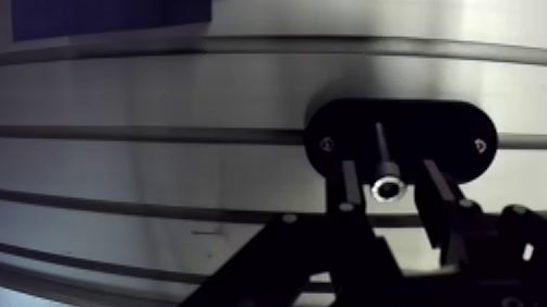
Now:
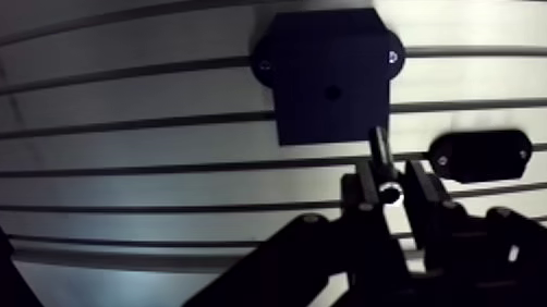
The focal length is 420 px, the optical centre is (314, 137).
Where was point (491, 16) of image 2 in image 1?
out of view
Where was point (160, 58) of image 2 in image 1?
out of view
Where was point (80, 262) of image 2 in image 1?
out of view
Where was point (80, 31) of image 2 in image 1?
out of view
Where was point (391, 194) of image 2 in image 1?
on the gripper
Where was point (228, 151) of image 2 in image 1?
[35, 109]
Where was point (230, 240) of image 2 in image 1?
[49, 250]
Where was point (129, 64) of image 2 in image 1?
out of view
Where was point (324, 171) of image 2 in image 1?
[148, 152]
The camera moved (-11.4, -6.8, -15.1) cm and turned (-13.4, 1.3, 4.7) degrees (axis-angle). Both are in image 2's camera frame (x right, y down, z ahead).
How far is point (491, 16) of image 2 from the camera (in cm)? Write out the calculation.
Same point in image 1: out of view, so can't triangulate
Depth ≈ 30.4 cm
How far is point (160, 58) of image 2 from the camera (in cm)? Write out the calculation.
Same point in image 1: out of view, so can't triangulate
Depth ≈ 31.9 cm
